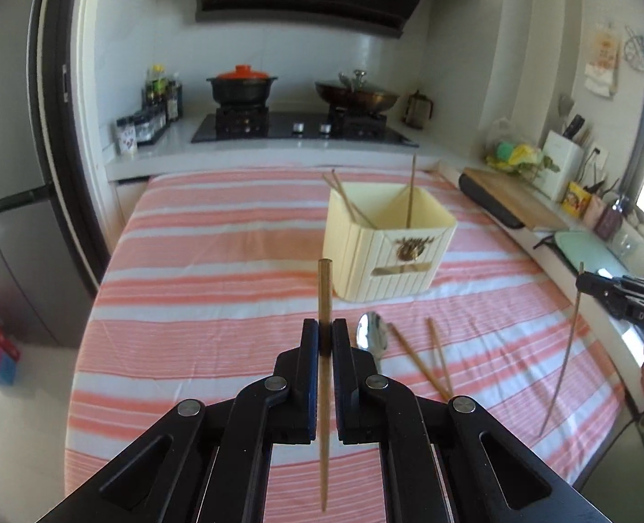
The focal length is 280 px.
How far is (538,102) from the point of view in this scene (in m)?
0.707

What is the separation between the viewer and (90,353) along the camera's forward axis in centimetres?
25.7

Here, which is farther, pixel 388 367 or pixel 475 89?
pixel 475 89

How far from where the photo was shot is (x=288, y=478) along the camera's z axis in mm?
207

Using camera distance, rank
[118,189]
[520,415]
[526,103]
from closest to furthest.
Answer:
[520,415], [118,189], [526,103]

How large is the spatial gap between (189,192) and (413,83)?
1.213 m

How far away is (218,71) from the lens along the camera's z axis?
3.072 feet

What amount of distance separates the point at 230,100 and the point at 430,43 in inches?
39.44

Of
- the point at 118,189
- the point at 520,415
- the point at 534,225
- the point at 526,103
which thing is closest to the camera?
the point at 520,415

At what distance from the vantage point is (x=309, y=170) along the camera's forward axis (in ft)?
2.380

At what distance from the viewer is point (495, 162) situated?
86.9 centimetres

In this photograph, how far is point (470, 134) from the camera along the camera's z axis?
3.015 ft

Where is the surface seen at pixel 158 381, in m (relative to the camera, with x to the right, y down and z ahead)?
(-0.185, 0.137, 0.261)

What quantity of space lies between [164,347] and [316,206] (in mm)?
408

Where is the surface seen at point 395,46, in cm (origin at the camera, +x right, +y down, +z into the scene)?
(35.2, -102.4, 101.9)

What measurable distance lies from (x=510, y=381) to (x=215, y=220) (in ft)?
1.851

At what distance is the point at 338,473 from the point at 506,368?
10.85 inches

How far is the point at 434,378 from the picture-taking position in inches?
12.04

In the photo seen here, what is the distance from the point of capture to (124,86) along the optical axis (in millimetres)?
603

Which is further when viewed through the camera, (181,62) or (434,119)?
(434,119)

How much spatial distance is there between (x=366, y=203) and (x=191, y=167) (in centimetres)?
49.7

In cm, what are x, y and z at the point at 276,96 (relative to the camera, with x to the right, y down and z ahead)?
(-20.2, -73.3, 108.6)
